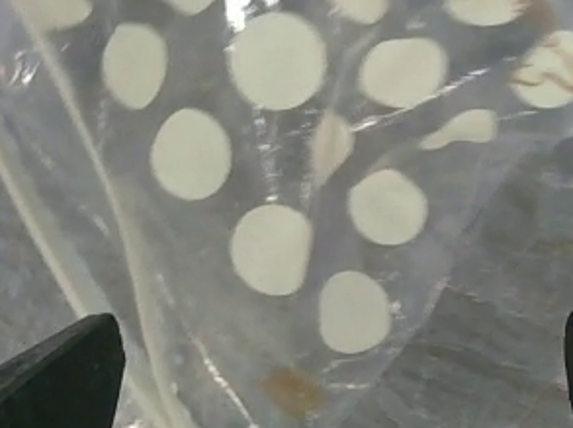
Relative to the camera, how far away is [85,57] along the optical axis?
265 millimetres

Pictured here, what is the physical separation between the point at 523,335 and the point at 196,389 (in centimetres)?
12.9

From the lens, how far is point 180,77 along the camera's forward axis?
0.257m

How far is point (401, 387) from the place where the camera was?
0.963 ft

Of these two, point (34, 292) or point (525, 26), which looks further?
point (34, 292)

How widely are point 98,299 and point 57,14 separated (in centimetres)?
10.7

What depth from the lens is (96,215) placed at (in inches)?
12.09

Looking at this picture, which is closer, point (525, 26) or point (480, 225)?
point (525, 26)

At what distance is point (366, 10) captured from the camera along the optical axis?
0.252m

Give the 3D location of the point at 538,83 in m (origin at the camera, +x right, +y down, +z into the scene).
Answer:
(0.090, -0.046, 0.265)

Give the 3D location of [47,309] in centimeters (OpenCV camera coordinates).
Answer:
(-9.1, 3.7, 30.1)

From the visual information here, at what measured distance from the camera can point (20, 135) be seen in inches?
12.32

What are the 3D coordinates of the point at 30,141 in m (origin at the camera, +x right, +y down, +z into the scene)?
(-0.100, -0.028, 0.311)

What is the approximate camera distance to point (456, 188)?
0.976ft

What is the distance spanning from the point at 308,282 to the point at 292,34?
9.7cm

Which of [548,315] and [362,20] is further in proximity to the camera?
[548,315]

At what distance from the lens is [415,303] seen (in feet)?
0.945

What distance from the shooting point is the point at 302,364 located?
293mm

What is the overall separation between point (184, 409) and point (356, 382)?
0.218 feet

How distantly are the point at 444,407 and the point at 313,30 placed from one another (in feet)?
0.495
